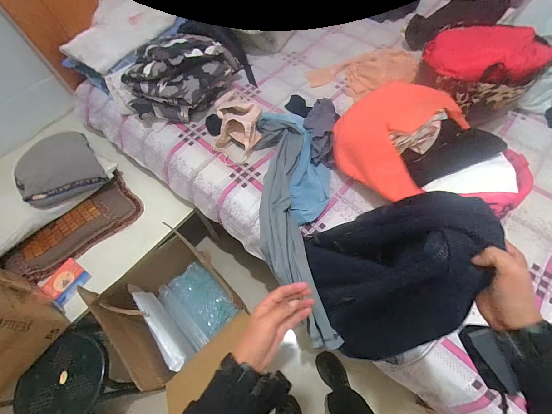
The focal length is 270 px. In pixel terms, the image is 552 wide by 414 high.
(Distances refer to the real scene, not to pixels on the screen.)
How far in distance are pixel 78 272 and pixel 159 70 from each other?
2.586ft

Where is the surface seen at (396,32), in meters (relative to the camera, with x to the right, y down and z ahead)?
(0.576, -0.834, 1.282)

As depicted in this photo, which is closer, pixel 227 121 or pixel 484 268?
pixel 484 268

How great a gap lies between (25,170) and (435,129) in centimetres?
133.0

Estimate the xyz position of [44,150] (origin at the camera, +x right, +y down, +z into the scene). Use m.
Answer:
(-0.861, -0.210, 1.001)

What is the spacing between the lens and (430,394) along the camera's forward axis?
72.8cm

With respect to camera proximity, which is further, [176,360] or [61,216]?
[61,216]

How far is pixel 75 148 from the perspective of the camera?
1.065 metres

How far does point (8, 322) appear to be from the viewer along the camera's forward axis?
2.321ft

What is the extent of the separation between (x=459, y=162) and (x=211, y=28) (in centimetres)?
115.1

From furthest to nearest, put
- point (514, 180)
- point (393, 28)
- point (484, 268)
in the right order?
1. point (393, 28)
2. point (514, 180)
3. point (484, 268)

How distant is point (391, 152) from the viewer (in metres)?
0.748

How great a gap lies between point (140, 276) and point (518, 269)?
1164mm

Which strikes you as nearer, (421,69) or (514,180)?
(514,180)

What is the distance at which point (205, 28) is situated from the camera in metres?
1.217

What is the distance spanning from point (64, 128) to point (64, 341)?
92.5cm

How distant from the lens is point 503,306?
0.308m

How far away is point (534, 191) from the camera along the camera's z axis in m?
0.902

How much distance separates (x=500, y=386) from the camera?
0.963 ft

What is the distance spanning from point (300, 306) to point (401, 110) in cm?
63.2

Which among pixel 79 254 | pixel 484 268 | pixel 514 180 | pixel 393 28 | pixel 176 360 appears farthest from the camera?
pixel 393 28

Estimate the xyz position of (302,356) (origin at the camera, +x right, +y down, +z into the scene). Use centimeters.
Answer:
(12.4, 70.0, 125.9)

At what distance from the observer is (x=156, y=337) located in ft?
3.051
